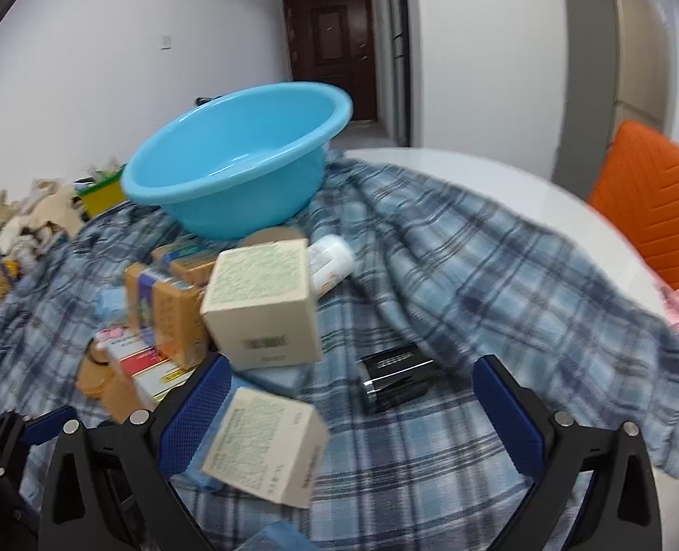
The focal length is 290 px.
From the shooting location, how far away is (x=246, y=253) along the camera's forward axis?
172mm

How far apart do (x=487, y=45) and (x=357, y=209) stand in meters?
1.527

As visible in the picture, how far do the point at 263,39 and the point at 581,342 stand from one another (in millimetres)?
3329

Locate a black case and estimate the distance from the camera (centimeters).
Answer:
[398,376], 15.5 centimeters

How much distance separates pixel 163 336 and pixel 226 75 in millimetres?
2152

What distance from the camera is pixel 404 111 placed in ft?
7.728

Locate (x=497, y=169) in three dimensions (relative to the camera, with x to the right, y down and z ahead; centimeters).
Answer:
(28.9, -19.5, 44.7)

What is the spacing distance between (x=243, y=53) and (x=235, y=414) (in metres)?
2.636

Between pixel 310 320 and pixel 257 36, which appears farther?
pixel 257 36

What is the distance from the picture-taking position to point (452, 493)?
0.118m

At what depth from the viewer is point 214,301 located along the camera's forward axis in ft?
0.469

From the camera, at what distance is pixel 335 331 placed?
213 millimetres

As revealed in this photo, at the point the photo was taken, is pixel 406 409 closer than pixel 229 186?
Yes

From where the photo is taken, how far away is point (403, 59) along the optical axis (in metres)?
1.950

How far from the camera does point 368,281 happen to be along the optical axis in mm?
234

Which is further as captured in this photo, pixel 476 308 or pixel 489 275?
pixel 489 275

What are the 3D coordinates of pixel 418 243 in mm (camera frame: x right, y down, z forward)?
(70, -28, 247)

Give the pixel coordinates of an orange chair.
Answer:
(651,199)

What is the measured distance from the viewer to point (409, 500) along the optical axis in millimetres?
120

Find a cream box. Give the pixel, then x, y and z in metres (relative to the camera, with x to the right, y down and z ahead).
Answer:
[267,447], at (-0.033, 0.076, 0.109)
